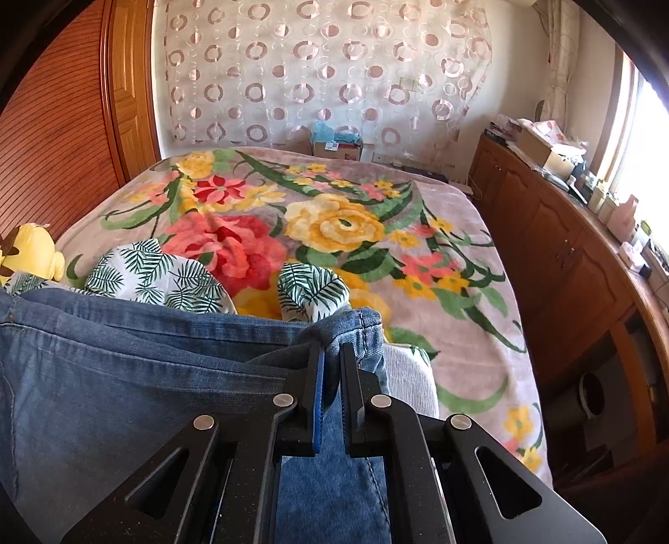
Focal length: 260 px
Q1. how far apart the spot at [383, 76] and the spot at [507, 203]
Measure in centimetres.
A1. Estimated: 105.7 cm.

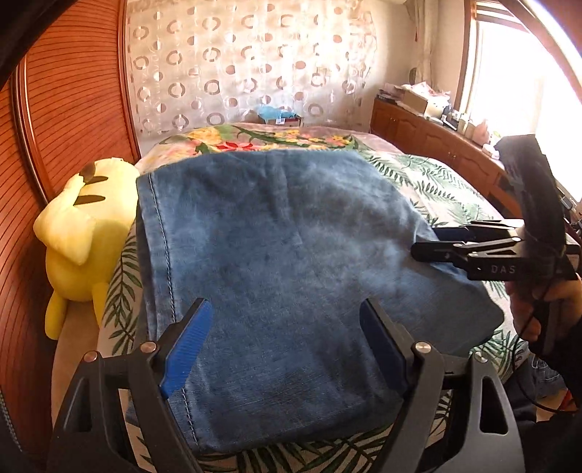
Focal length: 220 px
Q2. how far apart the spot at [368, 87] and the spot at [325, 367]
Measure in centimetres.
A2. Estimated: 236.4 cm.

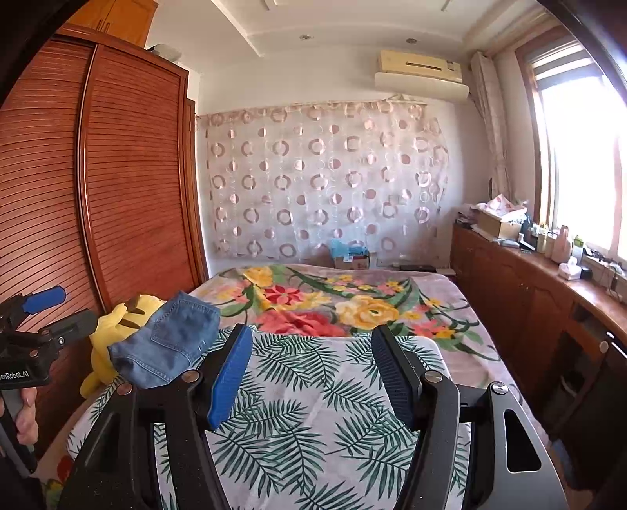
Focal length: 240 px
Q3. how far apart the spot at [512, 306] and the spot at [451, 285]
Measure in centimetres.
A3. Estimated: 46.0 cm.

